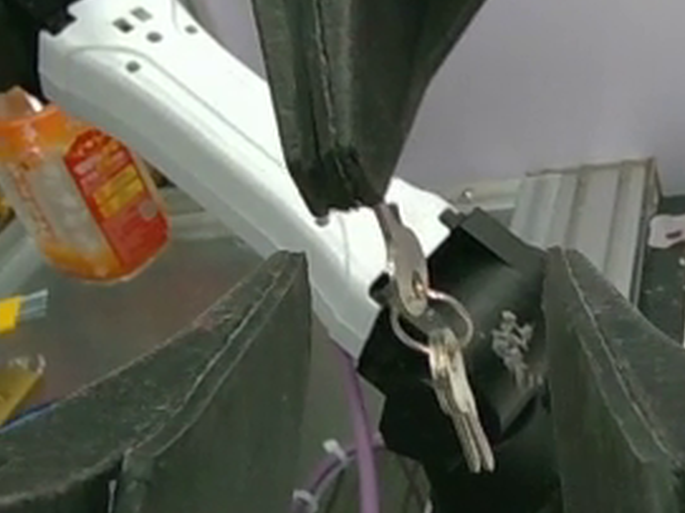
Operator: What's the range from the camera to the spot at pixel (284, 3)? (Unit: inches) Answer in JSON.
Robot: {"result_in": 5.5}
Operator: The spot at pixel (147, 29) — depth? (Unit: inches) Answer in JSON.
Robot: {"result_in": 17.5}
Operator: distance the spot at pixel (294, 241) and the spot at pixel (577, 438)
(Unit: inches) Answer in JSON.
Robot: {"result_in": 12.5}
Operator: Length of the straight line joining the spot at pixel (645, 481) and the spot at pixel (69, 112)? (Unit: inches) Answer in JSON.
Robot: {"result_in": 17.0}
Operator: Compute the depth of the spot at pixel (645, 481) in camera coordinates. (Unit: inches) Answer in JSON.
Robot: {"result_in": 2.9}
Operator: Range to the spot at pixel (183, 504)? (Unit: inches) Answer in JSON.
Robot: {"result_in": 3.4}
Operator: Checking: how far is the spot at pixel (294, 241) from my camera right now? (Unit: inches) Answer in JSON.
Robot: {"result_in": 16.7}
